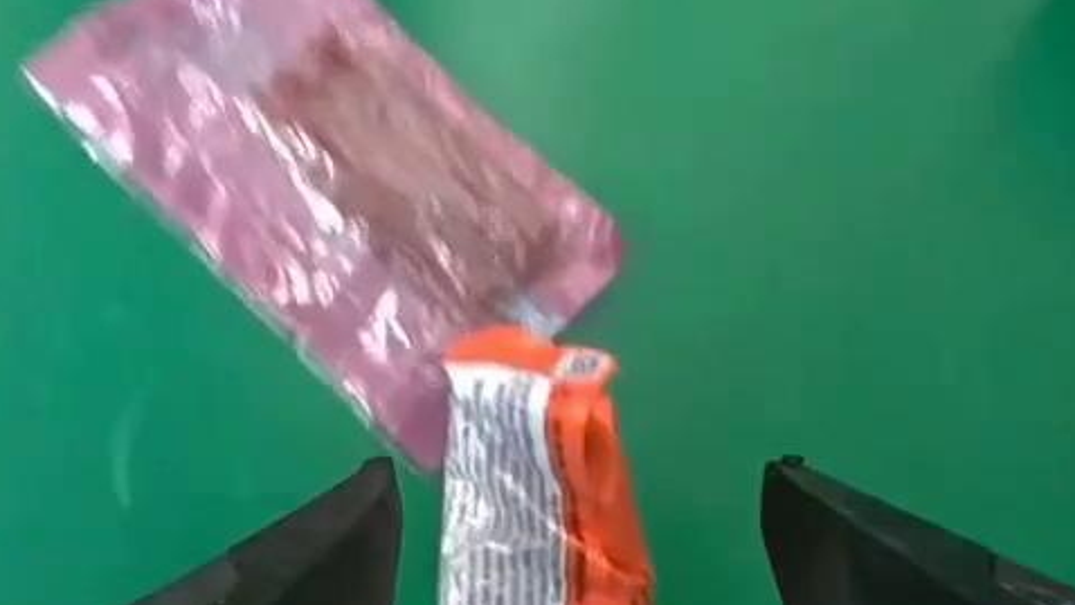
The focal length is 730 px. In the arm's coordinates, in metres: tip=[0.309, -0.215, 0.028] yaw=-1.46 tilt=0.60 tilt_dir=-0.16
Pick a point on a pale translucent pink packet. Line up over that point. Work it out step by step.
Pale translucent pink packet: at (322, 201)
Going straight down, the gripper lands at: (568, 495)
Offset right in the image ≈ -0.045 m
Offset up in the image ≈ 0.058 m
Image right, in the arm's axes = (cos(yaw), sin(yaw)) = (cos(-1.46), sin(-1.46)) = (0.111, -0.994)
Image up, in the arm's axes = (-sin(yaw), cos(yaw)) = (0.994, 0.111)
Move = offset right × image right + offset up × image up = -0.045 × (0.111, -0.994) + 0.058 × (0.994, 0.111) = (0.053, 0.051) m
Goal = tip + move = (0.309, -0.215) + (0.053, 0.051) = (0.362, -0.164) m
Distance to move = √(0.053² + 0.051²) = 0.074 m
Lined up before moving (within 0.02 m)? 0.074 ≥ 0.02, so no
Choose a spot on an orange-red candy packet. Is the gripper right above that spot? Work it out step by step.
Orange-red candy packet: at (536, 572)
Going straight down, the gripper lands at: (568, 495)
Offset right in the image ≈ -0.004 m
Offset up in the image ≈ -0.013 m
Image right, in the arm's axes = (cos(yaw), sin(yaw)) = (cos(-1.46), sin(-1.46)) = (0.111, -0.994)
Image up, in the arm's axes = (-sin(yaw), cos(yaw)) = (0.994, 0.111)
Move = offset right × image right + offset up × image up = -0.004 × (0.111, -0.994) + (-0.013) × (0.994, 0.111) = (-0.013, 0.003) m
Goal = tip + move = (0.309, -0.215) + (-0.013, 0.003) = (0.296, -0.212) m
Distance to move = √((-0.013)² + 0.003²) = 0.013 m
Lined up (within 0.02 m)? 0.013 < 0.02, so yes
